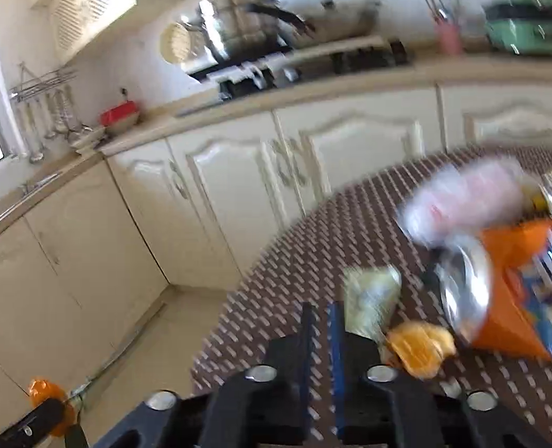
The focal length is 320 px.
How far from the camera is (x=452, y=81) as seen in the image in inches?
22.15

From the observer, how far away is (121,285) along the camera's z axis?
125.1 centimetres

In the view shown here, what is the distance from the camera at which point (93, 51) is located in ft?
4.698

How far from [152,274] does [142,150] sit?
604mm

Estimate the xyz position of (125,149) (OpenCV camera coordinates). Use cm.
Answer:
(-57.8, -27.9, 110.9)

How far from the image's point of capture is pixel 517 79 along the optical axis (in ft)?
1.597

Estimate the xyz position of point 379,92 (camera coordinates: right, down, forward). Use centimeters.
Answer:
(22.2, -29.7, 65.1)

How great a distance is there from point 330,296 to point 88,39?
1.715 m

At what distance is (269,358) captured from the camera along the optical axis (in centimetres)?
9.3

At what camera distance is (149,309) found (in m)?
1.373

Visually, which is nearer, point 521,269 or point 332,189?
point 521,269

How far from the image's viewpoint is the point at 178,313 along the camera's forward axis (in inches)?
55.65

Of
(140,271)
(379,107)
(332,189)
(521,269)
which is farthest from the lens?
(140,271)

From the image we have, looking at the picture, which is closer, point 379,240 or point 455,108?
point 379,240

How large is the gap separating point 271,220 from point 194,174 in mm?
297

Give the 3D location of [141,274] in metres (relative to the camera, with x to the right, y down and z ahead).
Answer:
(-0.609, 0.221, 1.356)

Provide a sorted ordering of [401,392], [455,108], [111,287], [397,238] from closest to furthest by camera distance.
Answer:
[401,392], [397,238], [455,108], [111,287]

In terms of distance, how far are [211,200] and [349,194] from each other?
76.9cm

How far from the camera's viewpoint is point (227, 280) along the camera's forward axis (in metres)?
1.275

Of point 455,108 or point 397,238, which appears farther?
point 455,108

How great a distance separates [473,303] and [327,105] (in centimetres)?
66.9

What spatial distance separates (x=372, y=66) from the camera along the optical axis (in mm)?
781

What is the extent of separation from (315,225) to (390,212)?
0.249ft
